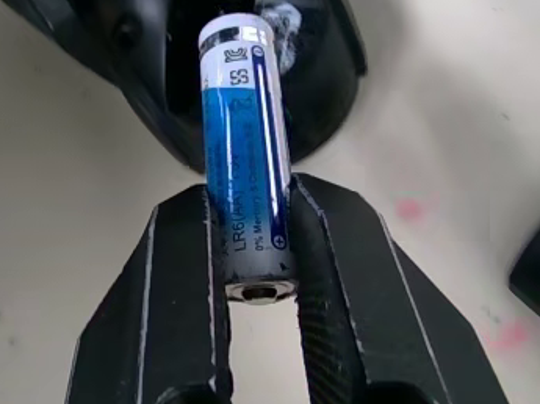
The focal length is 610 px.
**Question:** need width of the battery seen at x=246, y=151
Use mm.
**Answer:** 14 millimeters

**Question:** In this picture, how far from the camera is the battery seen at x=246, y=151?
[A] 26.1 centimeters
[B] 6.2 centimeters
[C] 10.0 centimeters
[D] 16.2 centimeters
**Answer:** [C]

